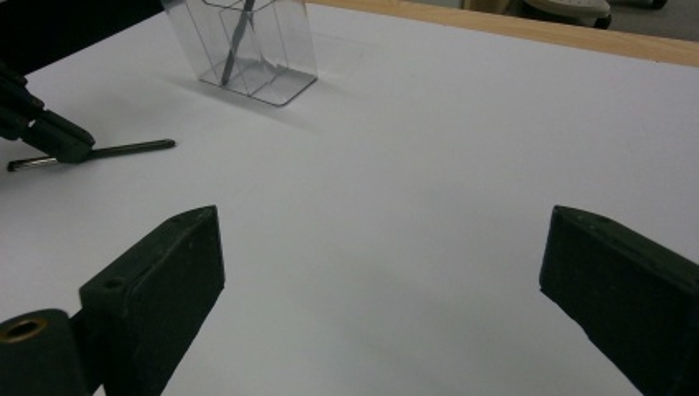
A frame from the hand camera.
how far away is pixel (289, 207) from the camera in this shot Measured from the camera, pixel (289, 207) is 9.7 inches away.
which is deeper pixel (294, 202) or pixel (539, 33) When pixel (294, 202) and pixel (539, 33) are compared by camera distance, the farther is pixel (539, 33).
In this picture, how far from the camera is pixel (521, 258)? The distance from the camera to pixel (521, 258) is 8.0 inches.
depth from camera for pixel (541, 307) Measured from the camera, pixel (541, 307) is 7.2 inches away.
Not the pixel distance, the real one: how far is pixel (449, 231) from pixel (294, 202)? distance from pixel (449, 231) to pixel (294, 202) is roughly 4.1 inches
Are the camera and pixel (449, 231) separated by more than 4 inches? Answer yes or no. yes
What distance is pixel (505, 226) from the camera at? Seen from the camera, pixel (505, 226) lies at a depth of 8.6 inches.
